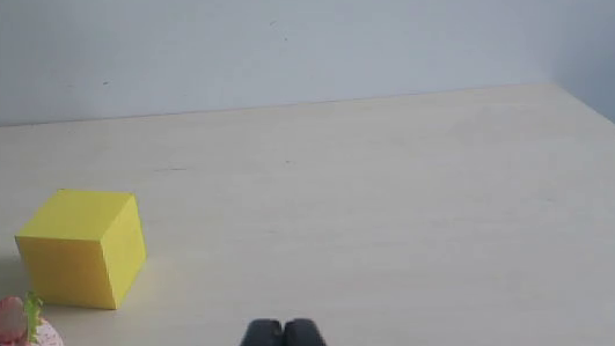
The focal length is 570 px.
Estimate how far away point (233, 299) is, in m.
0.40
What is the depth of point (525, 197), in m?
0.50
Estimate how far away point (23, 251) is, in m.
0.37
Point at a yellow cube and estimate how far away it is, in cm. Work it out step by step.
Position in the image: (83, 247)
Opposite edges: (17, 245), (145, 252)
Size in pixels = √((145 - 17)² + (252 - 245)²) = 128 px
Actual size ≈ 8.8 cm
Distance from the camera = focal length × actual size / size in pixels = 570 × 8.8 / 128 = 39.2 cm
